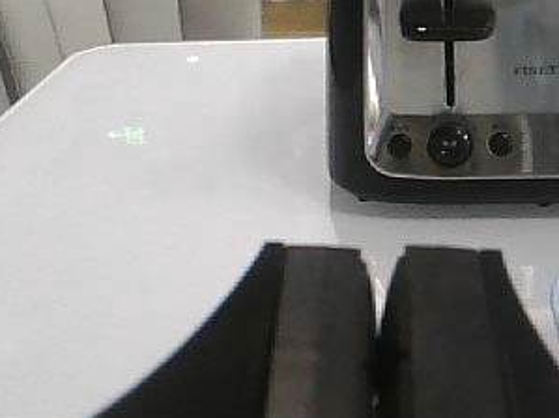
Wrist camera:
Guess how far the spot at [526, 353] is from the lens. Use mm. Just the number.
93

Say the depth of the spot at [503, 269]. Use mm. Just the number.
108

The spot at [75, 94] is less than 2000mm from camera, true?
yes

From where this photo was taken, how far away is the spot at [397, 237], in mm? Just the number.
543

